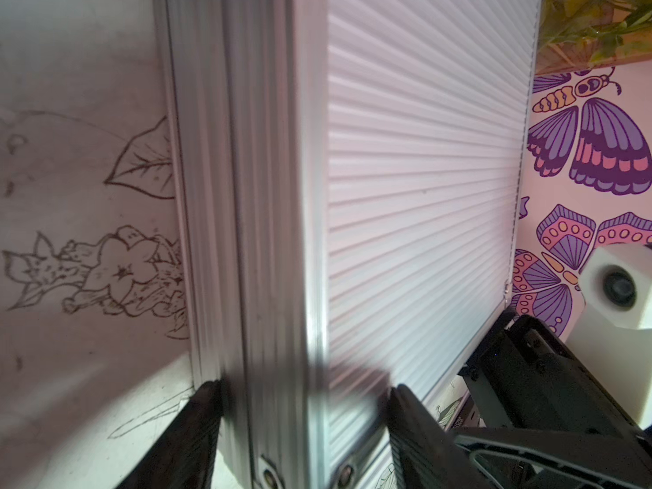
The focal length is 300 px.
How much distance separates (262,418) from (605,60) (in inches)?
18.65

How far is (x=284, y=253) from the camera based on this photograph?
0.061 m

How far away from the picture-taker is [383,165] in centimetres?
7.1

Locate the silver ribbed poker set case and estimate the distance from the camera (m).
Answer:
(401, 202), 0.080 m

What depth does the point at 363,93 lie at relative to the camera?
62 millimetres

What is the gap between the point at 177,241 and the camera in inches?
3.85

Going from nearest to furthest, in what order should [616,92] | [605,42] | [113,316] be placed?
1. [113,316]
2. [605,42]
3. [616,92]

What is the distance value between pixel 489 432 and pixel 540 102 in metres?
0.544

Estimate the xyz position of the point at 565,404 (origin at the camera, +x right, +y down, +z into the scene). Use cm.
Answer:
(13.9, 8.7, 18.5)

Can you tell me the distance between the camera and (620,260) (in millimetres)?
163

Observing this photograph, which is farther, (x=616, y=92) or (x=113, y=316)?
(x=616, y=92)

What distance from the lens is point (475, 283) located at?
152 millimetres

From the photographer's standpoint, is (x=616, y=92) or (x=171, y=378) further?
(x=616, y=92)

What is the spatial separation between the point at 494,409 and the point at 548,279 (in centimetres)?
43.2

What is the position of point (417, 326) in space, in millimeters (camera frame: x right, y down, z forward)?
(30, 25, 103)

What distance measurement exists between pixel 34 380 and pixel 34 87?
0.071 m

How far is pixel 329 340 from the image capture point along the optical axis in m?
0.070

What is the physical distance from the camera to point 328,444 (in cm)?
7.6
